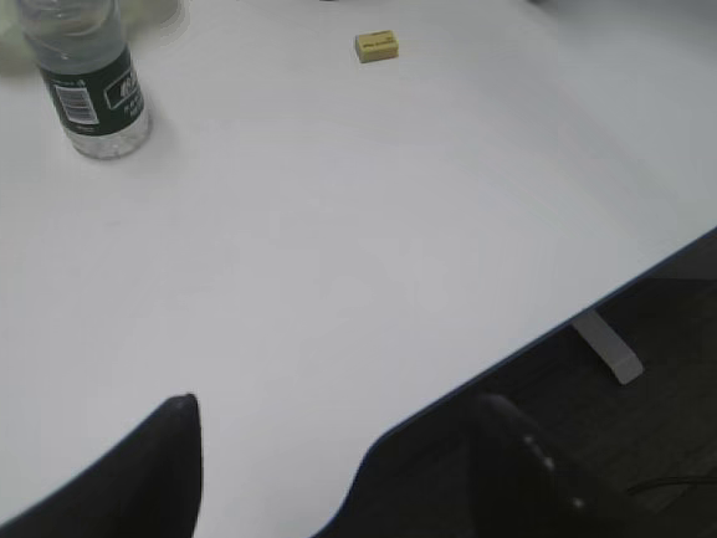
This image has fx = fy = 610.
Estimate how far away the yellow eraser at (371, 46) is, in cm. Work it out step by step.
True size: about 3.5 cm
Endpoints: (355, 50), (397, 42)
Apparent size = sqrt((397 - 355)^2 + (50 - 42)^2) = 43 px
Depth = focal length * true size / apparent size = 610 * 3.5 / 43 = 49.7 cm
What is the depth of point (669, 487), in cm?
96.8
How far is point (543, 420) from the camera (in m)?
1.021
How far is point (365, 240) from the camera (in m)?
0.402
